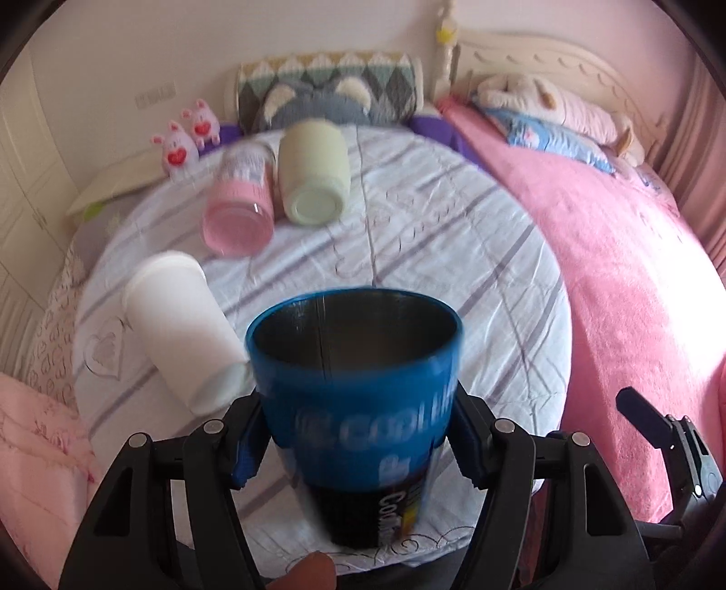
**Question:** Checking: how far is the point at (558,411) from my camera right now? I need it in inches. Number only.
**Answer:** 6.3

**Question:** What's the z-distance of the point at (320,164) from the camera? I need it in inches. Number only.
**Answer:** 9.2

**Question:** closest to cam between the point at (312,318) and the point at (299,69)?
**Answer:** point at (312,318)

